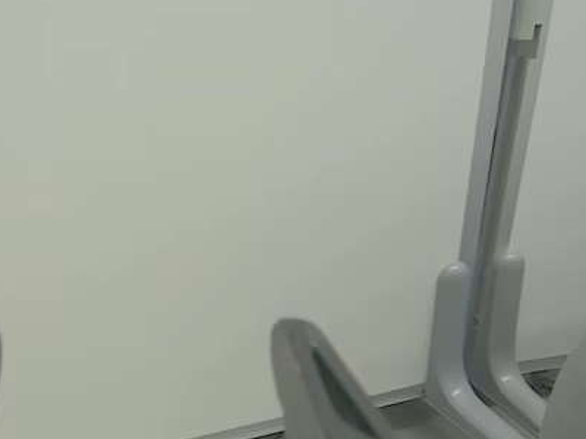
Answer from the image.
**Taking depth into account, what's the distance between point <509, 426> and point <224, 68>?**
0.534 m.

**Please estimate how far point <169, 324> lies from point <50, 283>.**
0.138 m.

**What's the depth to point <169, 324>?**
0.741 m.

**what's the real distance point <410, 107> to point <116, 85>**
0.315 m.

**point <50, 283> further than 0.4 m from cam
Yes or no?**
Yes.

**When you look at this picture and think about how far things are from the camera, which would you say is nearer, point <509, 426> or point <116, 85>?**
Point <116, 85>.

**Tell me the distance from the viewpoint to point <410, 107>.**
0.791 m.

